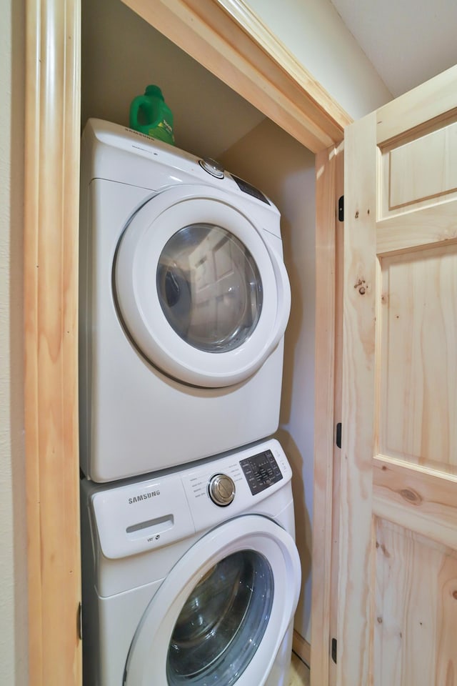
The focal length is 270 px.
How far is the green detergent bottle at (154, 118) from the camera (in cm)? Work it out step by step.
Edges: (151, 84), (151, 137)
True span ≈ 16.2 cm
Apparent span = 137 - 84 = 53 px
Distance = focal length × true span / apparent span = 270 × 16.2 / 53 = 82.5 cm
